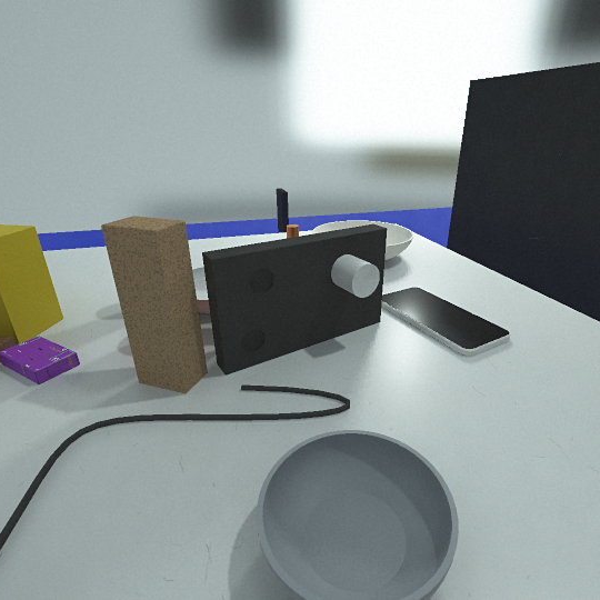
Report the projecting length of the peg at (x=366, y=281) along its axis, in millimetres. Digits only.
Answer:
35
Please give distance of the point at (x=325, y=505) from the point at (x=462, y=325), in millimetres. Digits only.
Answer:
275
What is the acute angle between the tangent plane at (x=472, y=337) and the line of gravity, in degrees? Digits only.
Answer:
90
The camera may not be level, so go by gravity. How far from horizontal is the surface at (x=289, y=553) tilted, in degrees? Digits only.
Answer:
36
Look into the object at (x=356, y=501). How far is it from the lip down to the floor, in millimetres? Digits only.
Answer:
29
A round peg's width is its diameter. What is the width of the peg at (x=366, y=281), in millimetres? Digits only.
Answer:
35
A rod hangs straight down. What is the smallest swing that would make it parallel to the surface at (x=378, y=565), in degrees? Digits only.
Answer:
90
